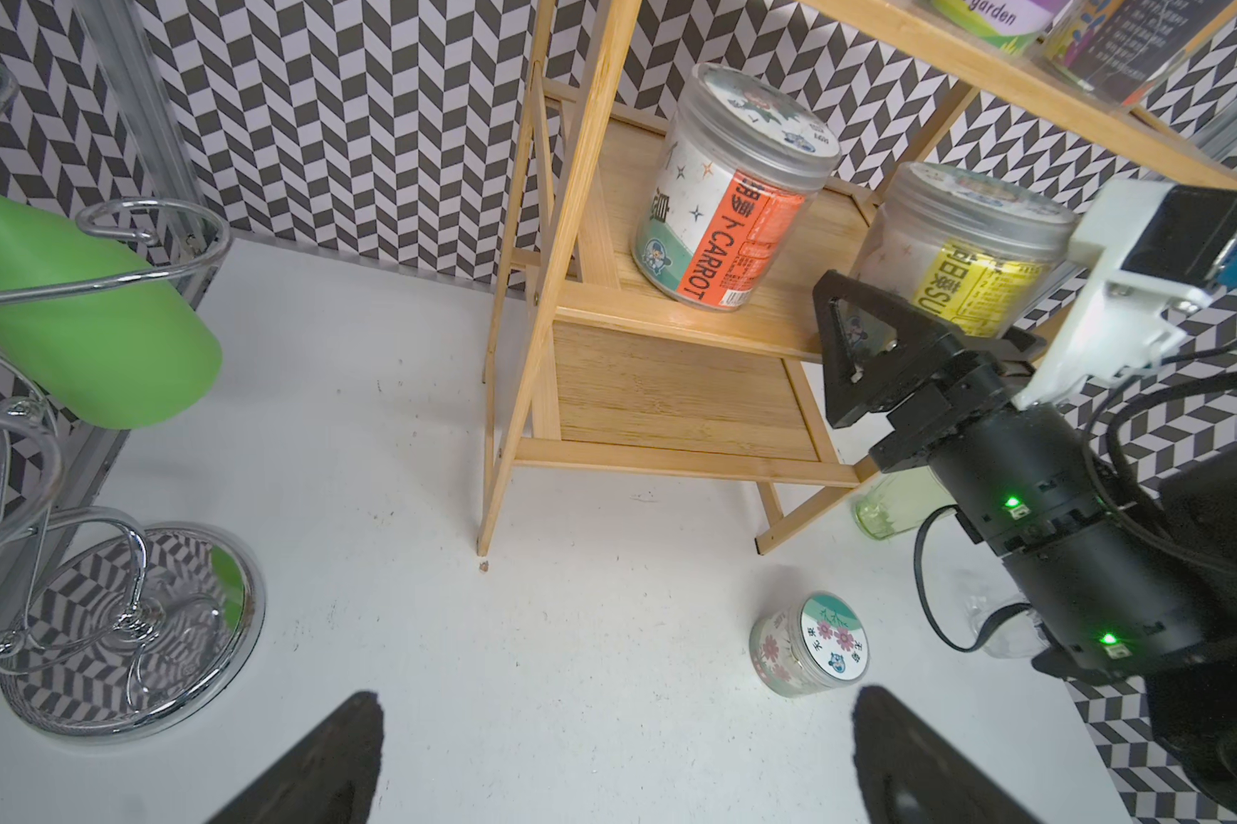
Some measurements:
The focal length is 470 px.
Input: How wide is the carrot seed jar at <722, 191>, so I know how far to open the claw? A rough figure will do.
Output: 3in.
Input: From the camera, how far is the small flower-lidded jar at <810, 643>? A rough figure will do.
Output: 18in.
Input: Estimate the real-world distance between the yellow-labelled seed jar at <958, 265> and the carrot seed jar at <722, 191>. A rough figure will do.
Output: 5in.
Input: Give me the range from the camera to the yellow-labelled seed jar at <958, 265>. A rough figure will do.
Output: 9in.
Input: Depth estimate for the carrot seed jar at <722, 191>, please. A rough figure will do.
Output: 9in.
